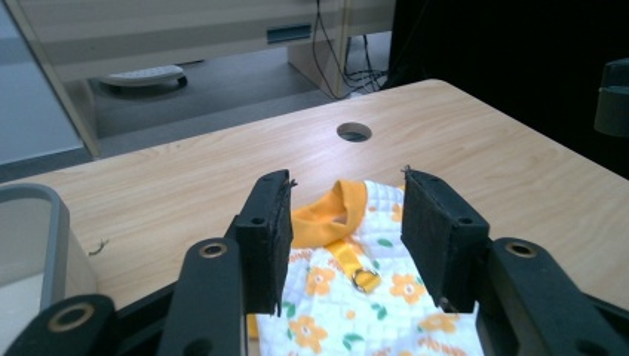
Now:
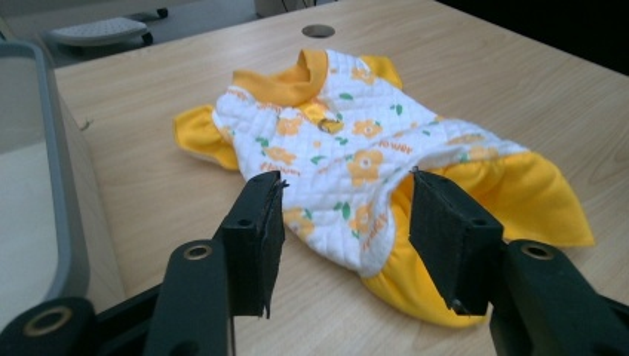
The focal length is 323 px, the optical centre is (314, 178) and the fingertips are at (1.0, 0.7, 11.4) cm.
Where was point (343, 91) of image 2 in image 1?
[382, 235]
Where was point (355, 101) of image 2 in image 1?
[394, 248]
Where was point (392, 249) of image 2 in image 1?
out of view
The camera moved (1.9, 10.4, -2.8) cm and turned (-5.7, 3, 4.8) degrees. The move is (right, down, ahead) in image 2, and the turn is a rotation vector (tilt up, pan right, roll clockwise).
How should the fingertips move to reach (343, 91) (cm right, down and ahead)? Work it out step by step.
In image 1: (382, 235)
Lens distortion: small
With the camera's turn undone = (382, 235) rotated by (5.7, -3, -4.8) degrees = (367, 197)
Parallax in y = 197 - 91 = 106 px
Pixels from centre = 197 - 178 = 19 px
Depth = (focal length · move down - pixels from centre · move ahead) / parallax = (323 · 10.4 - 19 · (-2.8)) / 106 = (3359.2 - (-53.2)) / 106 = 3412.4 / 106 = 32.2 cm
Right of the camera = (x - centre x) · depth / focal length = (343 - 314) · 32.2 / 323 = 2.9 cm
Down from the camera = (y - centre y) · depth / focal length = (91 - 178) · 32.2 / 323 = -8.7 cm
Offset = (right, down, depth) - fingertips = (2.9, -8.7, 32.2) - (1.0, 0.7, 11.4) = (1.9, -9.4, 20.8) cm
If I closed now, would that point be between the fingertips? no
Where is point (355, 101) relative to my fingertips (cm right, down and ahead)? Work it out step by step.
In image 1: (394, 248)
Lens distortion: small
With the camera's turn undone = (394, 248) rotated by (5.7, -3, -4.8) degrees = (379, 208)
Parallax in y = 208 - 101 = 107 px
Pixels from centre = 208 - 178 = 30 px
Depth = (focal length · move down - pixels from centre · move ahead) / parallax = (323 · 10.4 - 30 · (-2.8)) / 107 = (3359.2 - (-84)) / 107 = 3443.2 / 107 = 32.2 cm
Right of the camera = (x - centre x) · depth / focal length = (355 - 314) · 32.2 / 323 = 4.1 cm
Down from the camera = (y - centre y) · depth / focal length = (101 - 178) · 32.2 / 323 = -7.7 cm
Offset = (right, down, depth) - fingertips = (4.1, -7.7, 32.2) - (1.0, 0.7, 11.4) = (3.1, -8.4, 20.8) cm
If I closed now, would that point be between the fingertips? no
